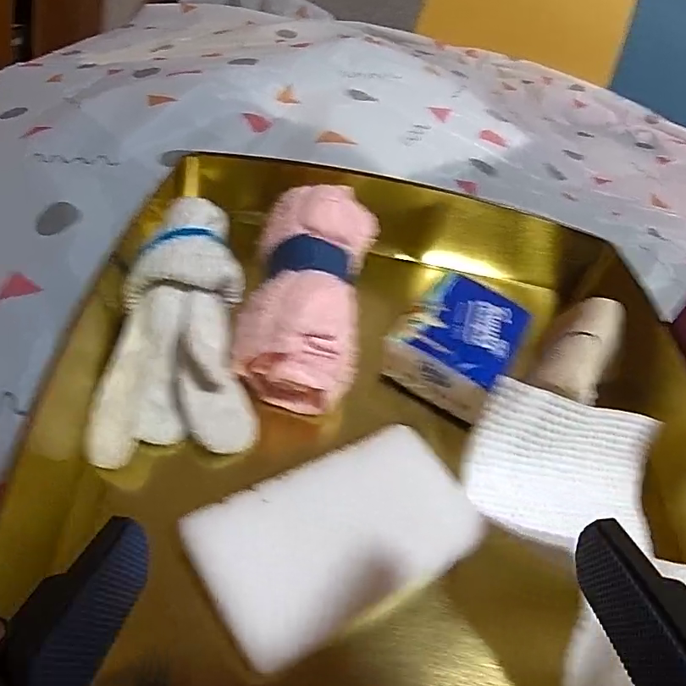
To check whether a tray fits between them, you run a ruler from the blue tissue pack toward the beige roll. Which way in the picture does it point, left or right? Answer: right
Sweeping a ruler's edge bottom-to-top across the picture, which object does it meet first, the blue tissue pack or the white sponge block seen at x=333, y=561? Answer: the white sponge block
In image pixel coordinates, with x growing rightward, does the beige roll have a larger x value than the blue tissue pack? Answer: yes
